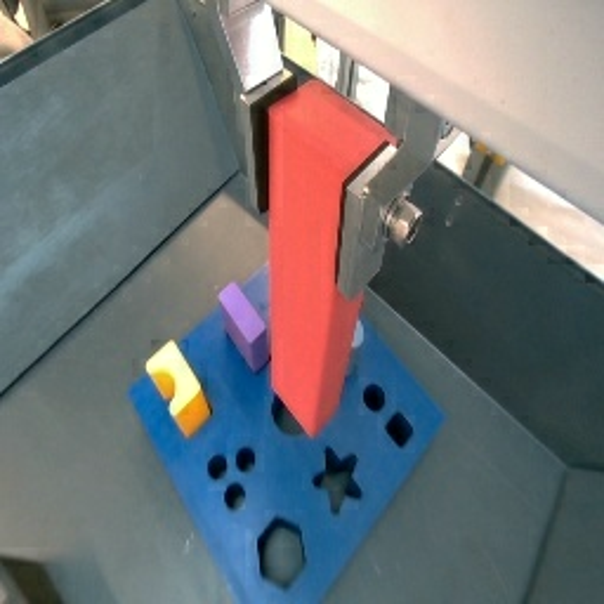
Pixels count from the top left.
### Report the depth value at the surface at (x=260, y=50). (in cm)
From the viewpoint of this photo, the surface at (x=260, y=50) is 12 cm away.

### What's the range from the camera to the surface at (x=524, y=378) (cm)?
The surface at (x=524, y=378) appears at a camera distance of 39 cm.

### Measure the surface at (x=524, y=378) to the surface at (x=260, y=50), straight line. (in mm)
The vector from the surface at (x=524, y=378) to the surface at (x=260, y=50) has a length of 393 mm.

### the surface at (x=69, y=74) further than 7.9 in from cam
yes

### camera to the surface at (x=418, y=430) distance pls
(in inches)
The surface at (x=418, y=430) appears at a camera distance of 14 in.

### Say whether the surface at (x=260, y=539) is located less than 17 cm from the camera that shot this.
no

